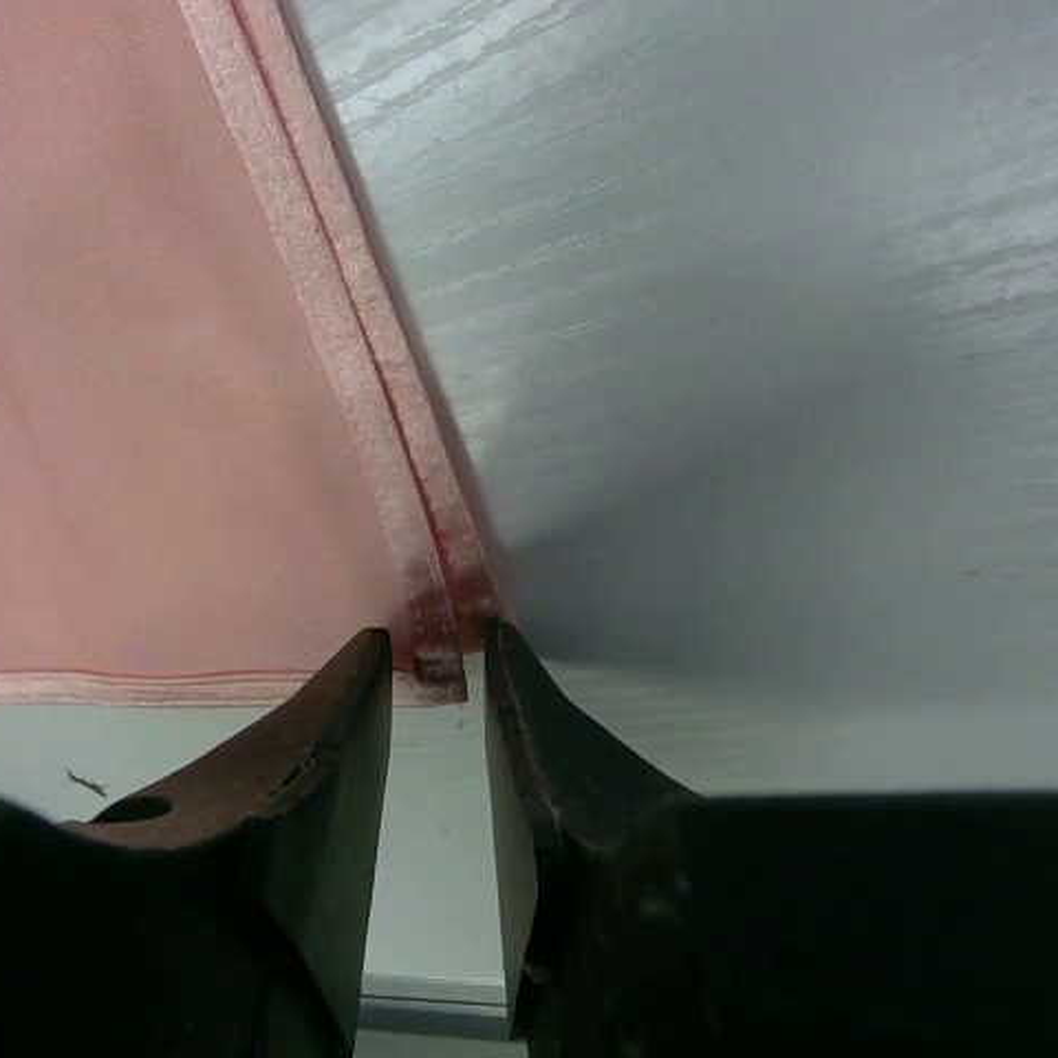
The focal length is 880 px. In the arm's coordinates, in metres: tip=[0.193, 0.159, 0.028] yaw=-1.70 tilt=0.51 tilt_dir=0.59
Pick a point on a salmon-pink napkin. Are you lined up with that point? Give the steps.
Salmon-pink napkin: pixel (102, 446)
Spot straight below the gripper: (452, 624)
Error right in the picture ≈ -0.068 m
Error up in the picture ≈ 0.026 m
Picture right, in the arm's axes = (cos(yaw), sin(yaw)) = (cos(-1.70), sin(-1.70)) = (-0.129, -0.992)
Picture up, in the arm's axes = (-sin(yaw), cos(yaw)) = (0.992, -0.129)
Move = error right × picture right + error up × picture up = -0.068 × (-0.129, -0.992) + 0.026 × (0.992, -0.129) = (0.035, 0.064) m
Goal = tip + move = (0.193, 0.159) + (0.035, 0.064) = (0.228, 0.223) m
Distance to move = √(0.035² + 0.064²) = 0.073 m
Lined up (within 0.02 m)? 0.073 ≥ 0.02, so no
